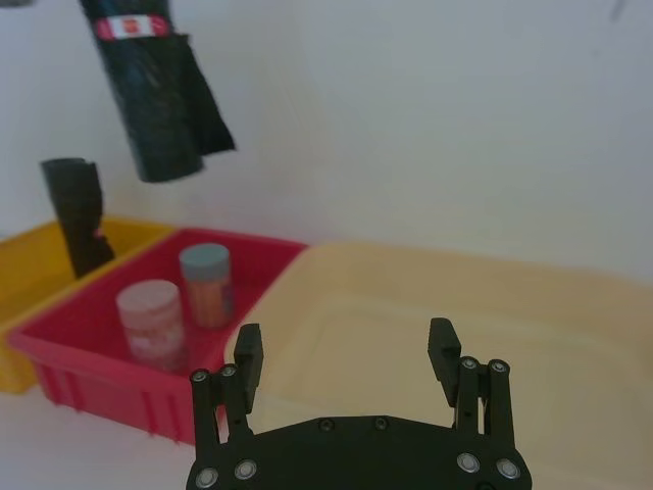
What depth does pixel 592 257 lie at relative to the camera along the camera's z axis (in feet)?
1.413

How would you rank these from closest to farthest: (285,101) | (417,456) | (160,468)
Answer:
(417,456) < (160,468) < (285,101)

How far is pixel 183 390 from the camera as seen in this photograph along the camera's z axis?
28.4cm

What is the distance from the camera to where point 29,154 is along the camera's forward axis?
0.577 m

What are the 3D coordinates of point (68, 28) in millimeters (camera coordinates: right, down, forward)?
(-290, -247, 452)

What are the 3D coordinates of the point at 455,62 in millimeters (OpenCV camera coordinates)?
(122, -169, 370)

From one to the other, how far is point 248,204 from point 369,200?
15.6 cm

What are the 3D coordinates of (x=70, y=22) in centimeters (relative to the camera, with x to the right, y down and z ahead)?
(-28.5, -25.1, 44.9)

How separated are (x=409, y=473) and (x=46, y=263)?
1.981 feet

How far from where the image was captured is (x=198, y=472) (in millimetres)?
104

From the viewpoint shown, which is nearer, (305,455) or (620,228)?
(305,455)

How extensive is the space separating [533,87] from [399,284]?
0.230 m

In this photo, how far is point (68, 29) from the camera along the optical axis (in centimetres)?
45.3

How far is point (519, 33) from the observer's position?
1.136 feet

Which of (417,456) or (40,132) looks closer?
(417,456)

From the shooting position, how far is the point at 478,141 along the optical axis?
401 mm

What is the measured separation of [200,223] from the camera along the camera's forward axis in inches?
21.72

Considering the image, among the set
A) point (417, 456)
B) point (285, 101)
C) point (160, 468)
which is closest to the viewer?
point (417, 456)

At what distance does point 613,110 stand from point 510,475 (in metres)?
0.375

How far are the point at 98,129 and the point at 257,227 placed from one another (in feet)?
0.795

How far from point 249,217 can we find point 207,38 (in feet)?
0.691

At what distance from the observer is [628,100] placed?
0.348 m
